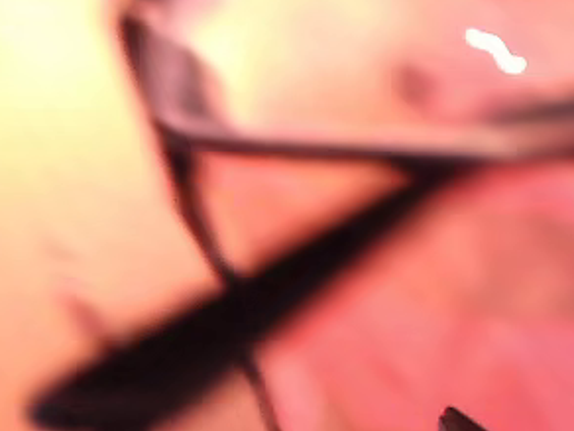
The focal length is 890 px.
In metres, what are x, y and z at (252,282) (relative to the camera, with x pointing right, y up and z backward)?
(-0.009, -0.017, -0.223)

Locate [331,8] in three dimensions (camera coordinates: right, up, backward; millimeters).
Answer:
(13, 59, -256)

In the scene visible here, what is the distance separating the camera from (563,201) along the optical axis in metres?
0.234

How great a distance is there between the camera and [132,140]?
237 millimetres

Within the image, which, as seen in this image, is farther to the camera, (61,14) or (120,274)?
(61,14)

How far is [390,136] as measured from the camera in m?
0.240

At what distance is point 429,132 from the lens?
241 millimetres

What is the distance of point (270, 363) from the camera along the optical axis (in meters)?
0.214

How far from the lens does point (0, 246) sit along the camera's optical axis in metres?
0.224

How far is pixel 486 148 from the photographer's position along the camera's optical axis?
240 millimetres

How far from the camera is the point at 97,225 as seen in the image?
22.7 cm

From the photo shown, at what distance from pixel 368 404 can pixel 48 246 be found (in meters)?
0.089

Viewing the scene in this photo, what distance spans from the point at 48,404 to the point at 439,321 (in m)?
0.097

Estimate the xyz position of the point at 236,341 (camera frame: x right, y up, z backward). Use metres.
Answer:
(-0.012, -0.031, -0.216)

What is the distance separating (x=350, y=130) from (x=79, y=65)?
77 mm

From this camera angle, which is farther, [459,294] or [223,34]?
[223,34]

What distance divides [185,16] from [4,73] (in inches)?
2.06

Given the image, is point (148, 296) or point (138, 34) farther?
point (138, 34)

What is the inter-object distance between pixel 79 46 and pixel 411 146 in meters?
0.096

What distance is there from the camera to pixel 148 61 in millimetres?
247

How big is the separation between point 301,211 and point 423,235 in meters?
0.032
